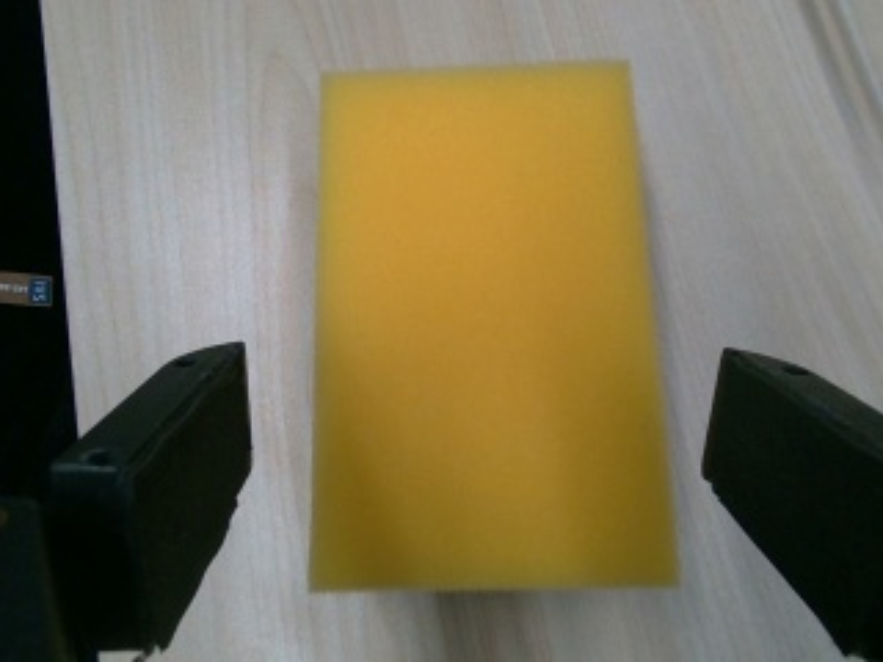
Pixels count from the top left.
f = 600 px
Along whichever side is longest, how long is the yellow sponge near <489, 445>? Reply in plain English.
Best guess, 0.107 m.
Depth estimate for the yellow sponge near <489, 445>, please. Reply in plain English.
The depth is 0.116 m.
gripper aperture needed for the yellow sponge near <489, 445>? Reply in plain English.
0.067 m wide.
